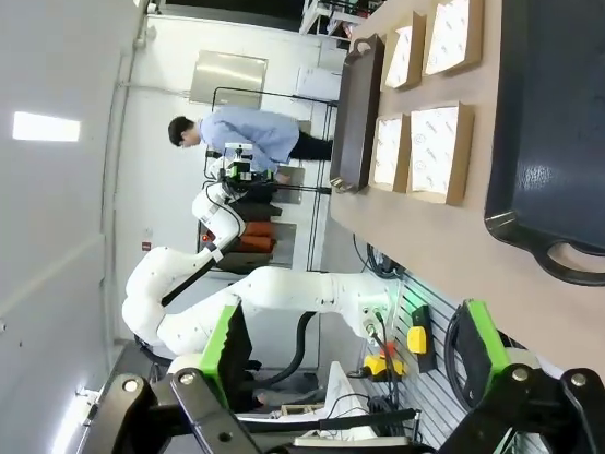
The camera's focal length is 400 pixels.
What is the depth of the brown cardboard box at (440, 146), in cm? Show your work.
Real span ≈ 14.5 cm
Edge pixels: (438, 202), (442, 106)
Apparent span = sqrt((442 - 438)^2 + (202 - 106)^2) = 96 px
Distance = focal length * real span / apparent span = 400 * 14.5 / 96 = 60.4 cm
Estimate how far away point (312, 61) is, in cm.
439.5
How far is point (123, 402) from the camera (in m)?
0.104
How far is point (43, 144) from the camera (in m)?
2.177
